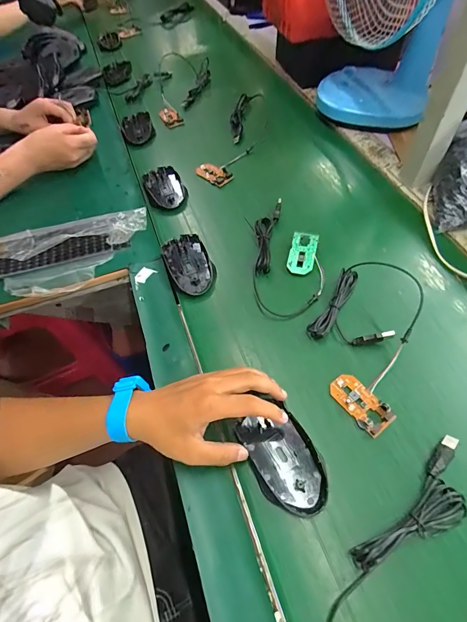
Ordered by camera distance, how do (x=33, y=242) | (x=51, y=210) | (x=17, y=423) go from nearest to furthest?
(x=17, y=423) < (x=33, y=242) < (x=51, y=210)

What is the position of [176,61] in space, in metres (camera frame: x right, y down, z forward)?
(-0.143, -0.626, 0.865)

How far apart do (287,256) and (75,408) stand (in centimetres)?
32.8

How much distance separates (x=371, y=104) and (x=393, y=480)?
2.195 feet

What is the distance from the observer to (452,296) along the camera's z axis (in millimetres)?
441

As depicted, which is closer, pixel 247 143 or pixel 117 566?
pixel 117 566

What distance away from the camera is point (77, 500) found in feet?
1.439

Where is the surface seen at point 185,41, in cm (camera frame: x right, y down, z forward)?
(-16.2, -91.3, 117.1)

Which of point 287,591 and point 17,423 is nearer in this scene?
point 287,591

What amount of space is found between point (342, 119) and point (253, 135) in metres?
0.180

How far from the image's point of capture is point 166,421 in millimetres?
319

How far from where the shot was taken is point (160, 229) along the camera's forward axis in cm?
54.2

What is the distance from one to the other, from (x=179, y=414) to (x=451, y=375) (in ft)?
0.998

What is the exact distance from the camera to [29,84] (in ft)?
2.652

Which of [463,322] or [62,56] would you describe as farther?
[62,56]

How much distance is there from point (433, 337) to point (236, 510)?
0.964 ft

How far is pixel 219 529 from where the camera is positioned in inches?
12.58

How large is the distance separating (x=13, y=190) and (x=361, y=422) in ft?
2.193

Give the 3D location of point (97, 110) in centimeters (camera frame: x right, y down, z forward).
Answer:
(-31.2, -46.0, 79.3)

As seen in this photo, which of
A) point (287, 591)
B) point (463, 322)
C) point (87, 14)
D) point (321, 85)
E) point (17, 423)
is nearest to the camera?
point (287, 591)

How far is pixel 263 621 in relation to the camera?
283 mm

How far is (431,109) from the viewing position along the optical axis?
477 mm

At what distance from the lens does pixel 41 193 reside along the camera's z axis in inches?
24.41
